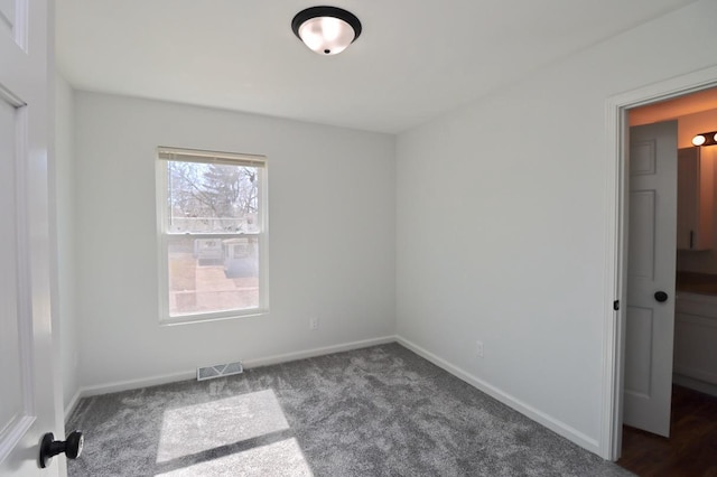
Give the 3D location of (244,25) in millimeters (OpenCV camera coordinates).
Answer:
(-623, -1168, 1852)

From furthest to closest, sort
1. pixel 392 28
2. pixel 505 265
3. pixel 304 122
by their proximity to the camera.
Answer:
1. pixel 304 122
2. pixel 505 265
3. pixel 392 28

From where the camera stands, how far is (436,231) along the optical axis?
3.42 metres

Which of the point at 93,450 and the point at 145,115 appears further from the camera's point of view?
the point at 145,115

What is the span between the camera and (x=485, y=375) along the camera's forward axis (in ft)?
9.44

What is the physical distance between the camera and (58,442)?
0.73m

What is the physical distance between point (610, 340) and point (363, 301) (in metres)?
2.38

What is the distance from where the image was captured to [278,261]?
11.3 ft

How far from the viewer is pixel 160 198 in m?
3.01

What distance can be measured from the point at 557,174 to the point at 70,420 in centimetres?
383

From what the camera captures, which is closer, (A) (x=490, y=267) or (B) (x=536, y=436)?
(B) (x=536, y=436)

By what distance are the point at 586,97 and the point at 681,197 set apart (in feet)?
6.44

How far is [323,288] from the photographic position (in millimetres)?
3682

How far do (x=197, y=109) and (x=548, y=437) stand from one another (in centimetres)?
379

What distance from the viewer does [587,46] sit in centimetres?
208

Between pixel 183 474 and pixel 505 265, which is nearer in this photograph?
pixel 183 474

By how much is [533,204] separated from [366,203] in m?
1.86

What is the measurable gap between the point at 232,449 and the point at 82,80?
282 centimetres

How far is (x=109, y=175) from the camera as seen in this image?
2.79m

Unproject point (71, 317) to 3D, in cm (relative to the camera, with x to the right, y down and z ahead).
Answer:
(-219, 60, 258)

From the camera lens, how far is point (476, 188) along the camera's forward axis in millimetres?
2930

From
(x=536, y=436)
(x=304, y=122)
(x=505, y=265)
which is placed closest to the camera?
(x=536, y=436)

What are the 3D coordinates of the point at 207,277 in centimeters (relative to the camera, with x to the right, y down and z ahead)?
(-142, 37, 320)
